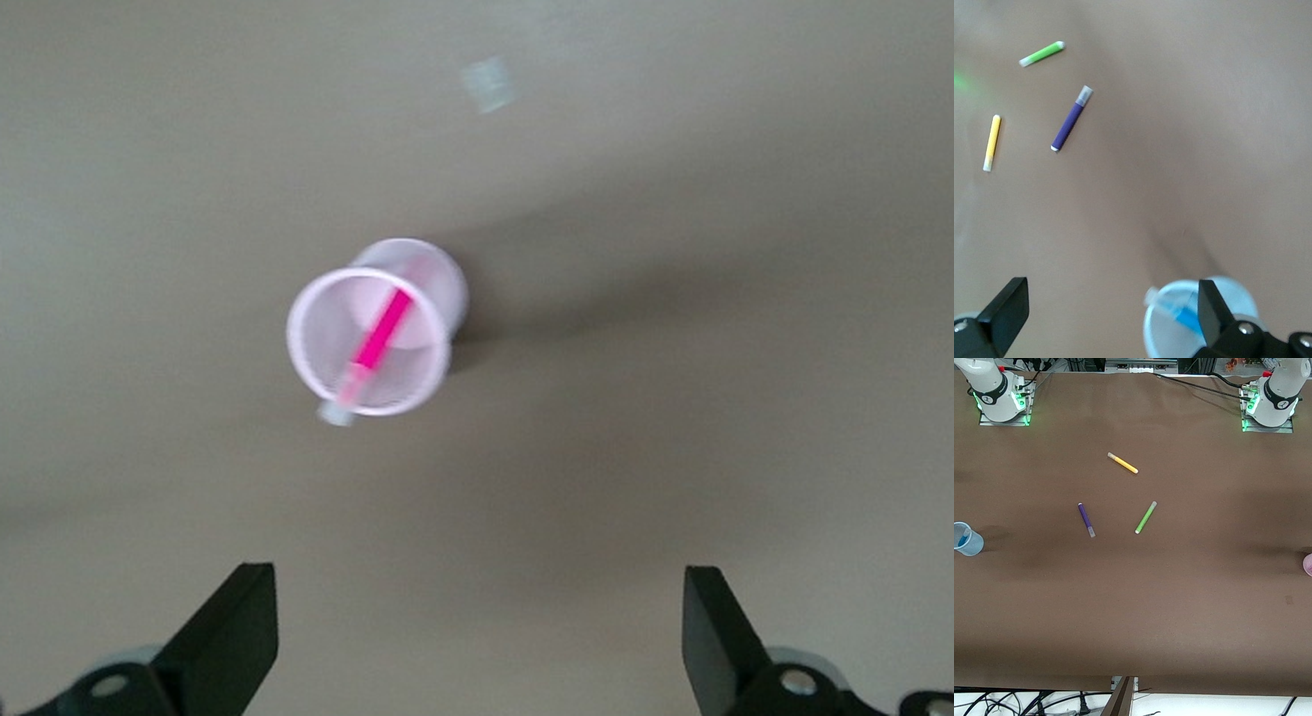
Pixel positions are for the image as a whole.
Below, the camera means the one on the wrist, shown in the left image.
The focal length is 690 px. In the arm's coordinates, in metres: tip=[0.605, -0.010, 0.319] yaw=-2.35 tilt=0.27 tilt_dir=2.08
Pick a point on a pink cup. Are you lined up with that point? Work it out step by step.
Pink cup: pixel (366, 324)
Spot straight below the gripper: (545, 253)
Gap right in the picture ≈ -0.126 m
Gap up in the picture ≈ -0.050 m
Picture right, in the arm's axes = (cos(yaw), sin(yaw)) = (cos(-2.35), sin(-2.35)) = (-0.703, -0.711)
Picture up, in the arm's axes = (-sin(yaw), cos(yaw)) = (0.711, -0.703)
Move = gap right × picture right + gap up × picture up = -0.126 × (-0.703, -0.711) + (-0.050) × (0.711, -0.703) = (0.053, 0.125) m
New position = tip + move = (0.605, -0.010) + (0.053, 0.125) = (0.658, 0.115) m
Length of the move = √(0.053² + 0.125²) = 0.136 m
Lined up (within 0.02 m)? 0.136 ≥ 0.02, so no
